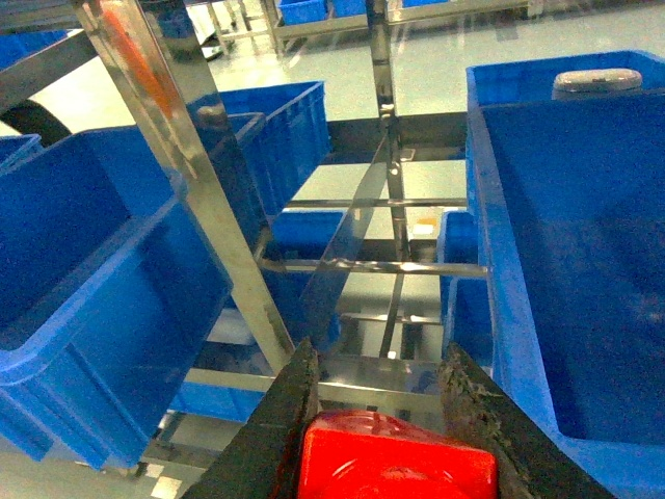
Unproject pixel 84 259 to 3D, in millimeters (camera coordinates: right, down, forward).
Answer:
(-431, 0, 698)

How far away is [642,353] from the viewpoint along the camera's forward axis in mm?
388

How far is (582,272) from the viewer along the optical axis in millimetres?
490

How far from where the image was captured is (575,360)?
392 millimetres

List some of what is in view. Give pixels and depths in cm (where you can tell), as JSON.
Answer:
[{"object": "sloping steel post", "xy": [178, 156]}, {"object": "red block", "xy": [395, 460], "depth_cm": 6.8}]

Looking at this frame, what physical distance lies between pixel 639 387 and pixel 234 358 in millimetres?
395

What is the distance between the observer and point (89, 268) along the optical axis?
66.8 cm

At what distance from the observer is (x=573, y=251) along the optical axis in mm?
524

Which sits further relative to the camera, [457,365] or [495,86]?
[495,86]

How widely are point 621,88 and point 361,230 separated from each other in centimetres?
49.0

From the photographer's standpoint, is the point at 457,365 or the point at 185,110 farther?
the point at 185,110

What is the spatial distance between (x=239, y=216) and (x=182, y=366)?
0.240m

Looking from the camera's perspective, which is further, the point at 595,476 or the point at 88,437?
the point at 88,437

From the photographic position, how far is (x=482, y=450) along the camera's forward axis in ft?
0.236

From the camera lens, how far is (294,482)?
7.2 cm

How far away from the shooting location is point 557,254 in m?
0.524

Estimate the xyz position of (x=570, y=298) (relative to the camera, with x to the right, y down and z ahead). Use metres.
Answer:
(0.256, 0.044, 0.460)
